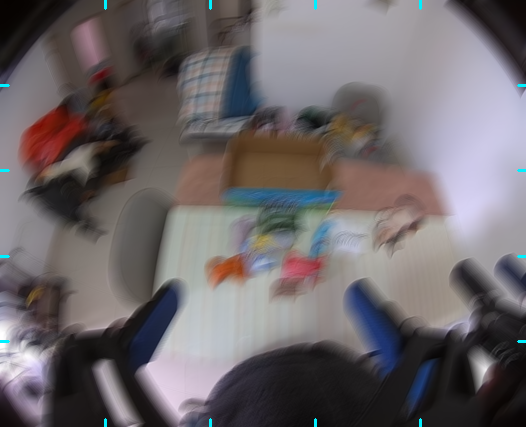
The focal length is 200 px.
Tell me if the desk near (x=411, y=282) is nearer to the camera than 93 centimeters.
yes

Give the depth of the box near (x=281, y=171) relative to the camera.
The box near (x=281, y=171) sits about 71.2 centimeters away.

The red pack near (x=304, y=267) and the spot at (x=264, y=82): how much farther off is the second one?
58.7 centimeters.

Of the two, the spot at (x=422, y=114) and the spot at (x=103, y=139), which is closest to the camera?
The spot at (x=422, y=114) is nearer the lens.

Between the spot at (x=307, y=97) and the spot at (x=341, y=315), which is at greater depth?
The spot at (x=307, y=97) sits farther back.

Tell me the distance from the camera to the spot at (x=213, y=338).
It's about 47.2 centimeters away.

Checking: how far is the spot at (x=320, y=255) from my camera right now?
It's 57.6 centimeters away.

